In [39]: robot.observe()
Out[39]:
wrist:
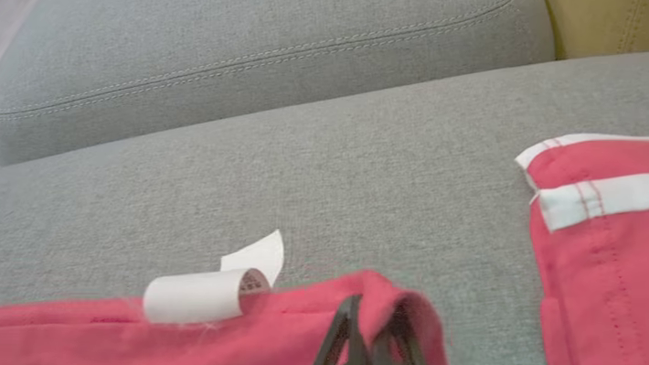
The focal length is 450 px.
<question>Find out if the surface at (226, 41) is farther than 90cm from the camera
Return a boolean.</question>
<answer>false</answer>
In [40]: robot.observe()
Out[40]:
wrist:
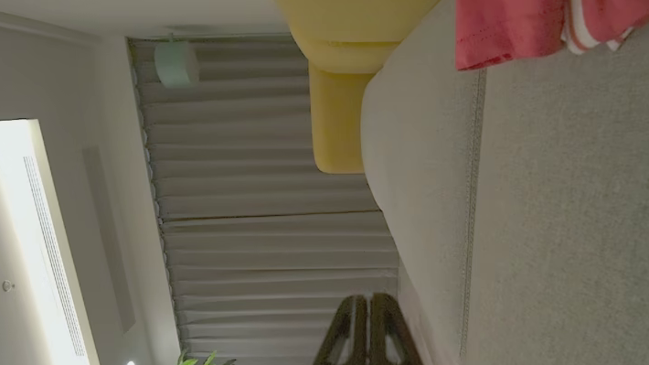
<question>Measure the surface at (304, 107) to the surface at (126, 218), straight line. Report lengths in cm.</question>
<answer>159.0</answer>
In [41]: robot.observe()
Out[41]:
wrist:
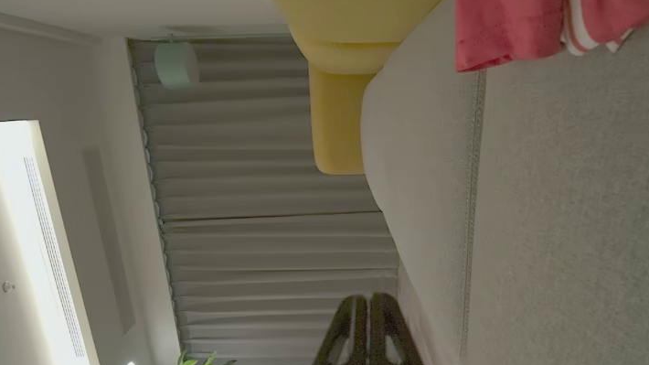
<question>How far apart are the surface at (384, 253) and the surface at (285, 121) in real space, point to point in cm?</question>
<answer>132.3</answer>
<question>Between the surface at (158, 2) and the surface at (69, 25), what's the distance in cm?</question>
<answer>89.8</answer>
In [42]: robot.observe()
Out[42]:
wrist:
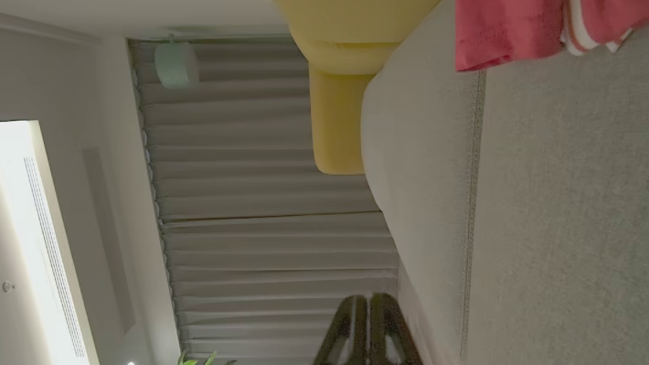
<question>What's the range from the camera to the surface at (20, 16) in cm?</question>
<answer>261.6</answer>
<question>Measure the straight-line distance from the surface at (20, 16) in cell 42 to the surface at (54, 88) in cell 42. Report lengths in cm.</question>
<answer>49.4</answer>
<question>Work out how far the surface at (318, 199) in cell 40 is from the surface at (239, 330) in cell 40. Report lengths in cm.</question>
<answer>136.1</answer>
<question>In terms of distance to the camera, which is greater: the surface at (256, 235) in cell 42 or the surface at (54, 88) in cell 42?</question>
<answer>surface at (256, 235) in cell 42</answer>
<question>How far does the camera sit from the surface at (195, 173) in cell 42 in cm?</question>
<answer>369.5</answer>
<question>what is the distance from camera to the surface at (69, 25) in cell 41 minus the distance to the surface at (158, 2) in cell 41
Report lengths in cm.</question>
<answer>55.8</answer>
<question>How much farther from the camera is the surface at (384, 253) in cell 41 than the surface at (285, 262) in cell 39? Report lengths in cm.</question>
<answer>357.3</answer>
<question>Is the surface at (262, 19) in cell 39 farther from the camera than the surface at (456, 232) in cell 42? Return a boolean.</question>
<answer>false</answer>
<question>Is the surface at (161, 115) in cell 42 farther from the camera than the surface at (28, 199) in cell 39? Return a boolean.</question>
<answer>true</answer>
